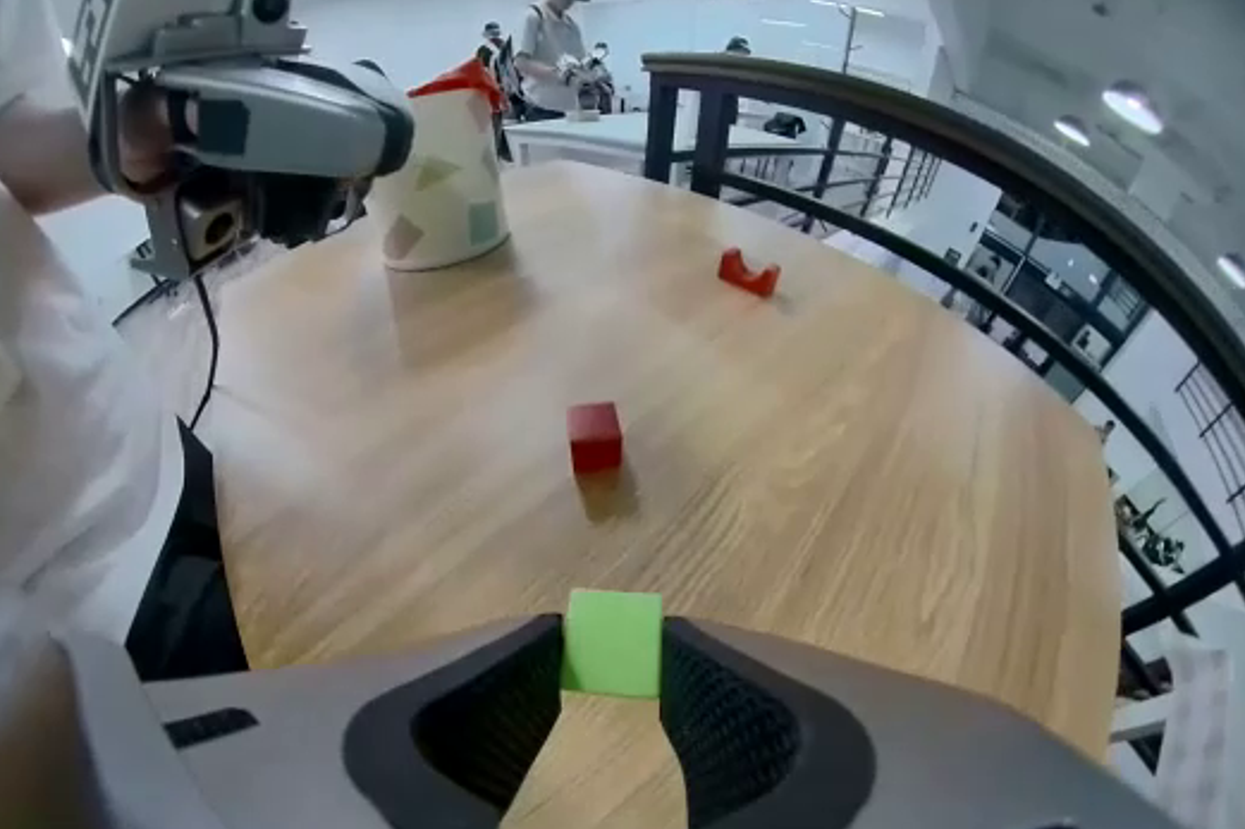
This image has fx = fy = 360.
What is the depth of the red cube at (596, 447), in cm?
22.4
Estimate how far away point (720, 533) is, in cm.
20.1
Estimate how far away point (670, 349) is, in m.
0.299
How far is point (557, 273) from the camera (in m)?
0.380
